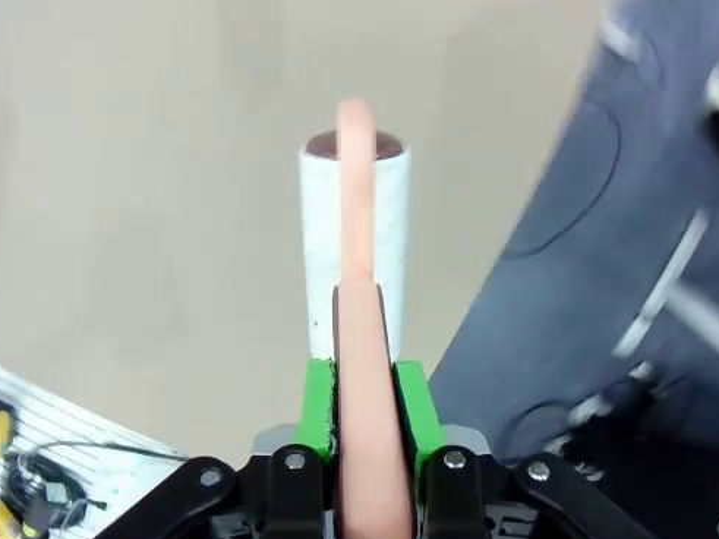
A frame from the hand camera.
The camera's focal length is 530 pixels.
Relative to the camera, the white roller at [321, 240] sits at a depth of 8.0 inches.
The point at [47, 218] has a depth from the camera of 16.5 inches.
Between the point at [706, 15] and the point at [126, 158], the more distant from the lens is the point at [706, 15].
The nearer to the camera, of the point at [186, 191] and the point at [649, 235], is the point at [186, 191].
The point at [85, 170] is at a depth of 16.0 inches.
